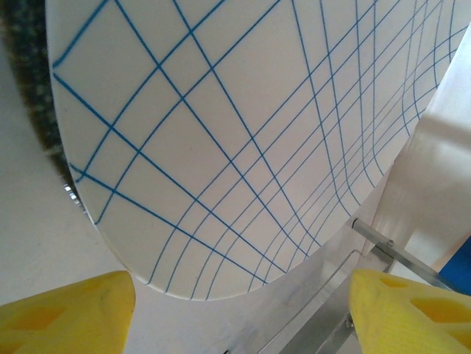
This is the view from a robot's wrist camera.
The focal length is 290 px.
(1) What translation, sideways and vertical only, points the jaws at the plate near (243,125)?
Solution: 0.1 inches to the right and 1.6 inches up, then it's aligned.
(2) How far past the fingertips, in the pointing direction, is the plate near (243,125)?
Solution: About 1.8 inches along the axis.
